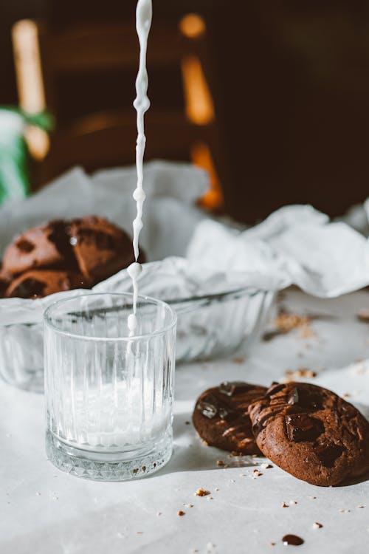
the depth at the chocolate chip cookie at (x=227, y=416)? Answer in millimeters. ~593 mm
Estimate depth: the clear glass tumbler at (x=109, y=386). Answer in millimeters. ~576 mm
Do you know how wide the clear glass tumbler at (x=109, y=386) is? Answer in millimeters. ~69 mm
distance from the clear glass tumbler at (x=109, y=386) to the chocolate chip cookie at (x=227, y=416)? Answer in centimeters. ~7.0 cm
